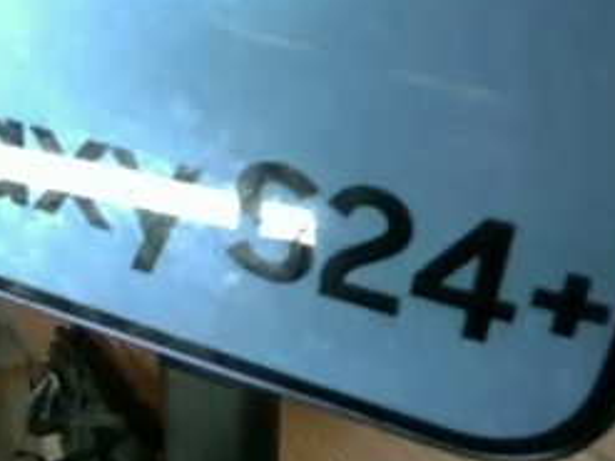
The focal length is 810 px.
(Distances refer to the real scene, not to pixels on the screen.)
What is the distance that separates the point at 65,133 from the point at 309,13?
2.0 cm

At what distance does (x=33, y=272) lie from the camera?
6.4cm

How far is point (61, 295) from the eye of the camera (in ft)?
0.210

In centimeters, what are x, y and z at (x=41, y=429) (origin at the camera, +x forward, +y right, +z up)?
(54.3, -18.5, -13.8)

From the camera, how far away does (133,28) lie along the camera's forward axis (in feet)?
0.171

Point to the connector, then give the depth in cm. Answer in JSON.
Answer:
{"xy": [217, 444], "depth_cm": 8.5}

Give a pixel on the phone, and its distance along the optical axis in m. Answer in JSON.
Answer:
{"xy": [250, 16], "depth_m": 0.049}

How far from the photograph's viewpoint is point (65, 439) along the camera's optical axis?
52.9 cm

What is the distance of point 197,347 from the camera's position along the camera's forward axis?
6.2 centimetres

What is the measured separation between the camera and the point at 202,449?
85 mm

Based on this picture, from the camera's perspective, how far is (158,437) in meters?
0.500

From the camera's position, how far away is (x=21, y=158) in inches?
2.33

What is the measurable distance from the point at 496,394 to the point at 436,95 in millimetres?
21

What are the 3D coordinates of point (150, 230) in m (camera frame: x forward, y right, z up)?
(0.058, -0.011, 0.000)

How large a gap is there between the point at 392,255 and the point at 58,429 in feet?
1.736
